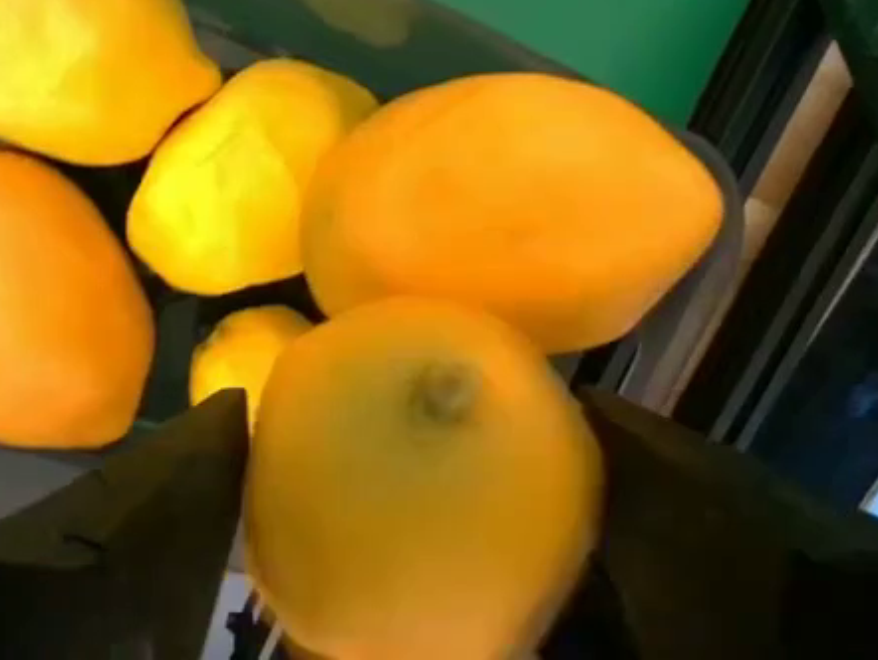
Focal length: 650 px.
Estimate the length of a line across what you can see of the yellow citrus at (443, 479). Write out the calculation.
Actual size ≈ 5.0 cm
Opposite edges: (247, 479), (602, 479)
Size in the image = 602 - 247 = 355 px
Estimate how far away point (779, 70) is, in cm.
20.1
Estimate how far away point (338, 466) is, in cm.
8.4
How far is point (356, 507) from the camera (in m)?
0.082
